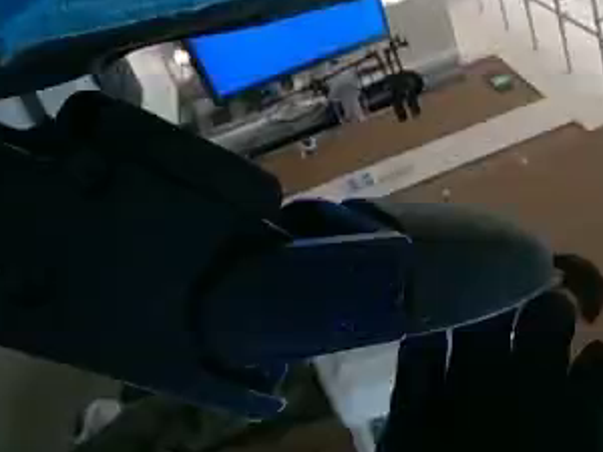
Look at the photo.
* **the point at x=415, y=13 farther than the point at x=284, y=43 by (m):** 3.23
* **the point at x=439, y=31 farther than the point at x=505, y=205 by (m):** 1.27
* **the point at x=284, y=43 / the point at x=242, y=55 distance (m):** 0.07
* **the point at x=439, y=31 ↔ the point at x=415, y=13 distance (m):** 0.19
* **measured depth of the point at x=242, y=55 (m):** 1.29
